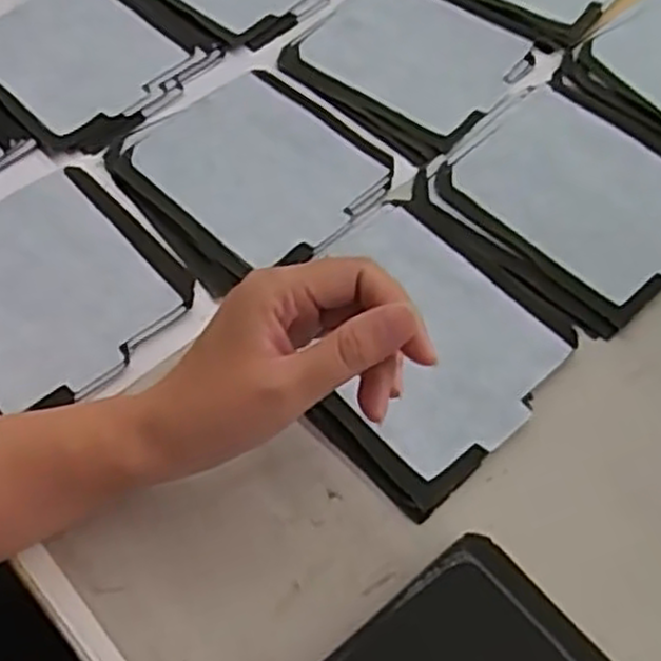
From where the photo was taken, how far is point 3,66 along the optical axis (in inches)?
20.29

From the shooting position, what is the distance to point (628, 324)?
43.9 cm

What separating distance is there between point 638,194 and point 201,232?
25.2 centimetres

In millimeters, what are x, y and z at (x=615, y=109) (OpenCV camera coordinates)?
(177, -139, 518)

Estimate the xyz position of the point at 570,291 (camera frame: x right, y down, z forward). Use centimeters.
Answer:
(12.9, -2.1, 45.0)

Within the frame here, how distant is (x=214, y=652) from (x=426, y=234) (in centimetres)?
24.6

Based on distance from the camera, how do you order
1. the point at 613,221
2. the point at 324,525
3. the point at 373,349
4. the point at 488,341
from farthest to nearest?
the point at 613,221
the point at 488,341
the point at 324,525
the point at 373,349

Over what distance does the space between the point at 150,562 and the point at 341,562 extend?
0.085m

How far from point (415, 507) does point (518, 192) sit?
0.202 metres

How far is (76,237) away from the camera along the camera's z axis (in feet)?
1.498

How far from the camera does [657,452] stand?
16.10 inches

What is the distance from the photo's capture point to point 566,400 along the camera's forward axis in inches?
16.33

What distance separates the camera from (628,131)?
502 mm

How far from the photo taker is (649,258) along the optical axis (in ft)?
1.495

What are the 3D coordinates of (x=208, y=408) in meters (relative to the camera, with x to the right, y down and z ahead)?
(-0.048, 0.031, 0.319)

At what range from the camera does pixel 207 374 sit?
0.321 metres

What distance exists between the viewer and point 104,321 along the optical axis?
1.394 ft

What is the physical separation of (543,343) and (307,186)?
0.532 feet

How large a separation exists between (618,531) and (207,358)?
0.210 meters

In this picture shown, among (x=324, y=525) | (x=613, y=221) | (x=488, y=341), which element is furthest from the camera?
(x=613, y=221)

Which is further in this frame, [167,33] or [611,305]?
[167,33]

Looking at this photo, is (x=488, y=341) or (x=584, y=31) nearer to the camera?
(x=488, y=341)

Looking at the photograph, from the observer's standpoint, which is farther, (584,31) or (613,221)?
(584,31)
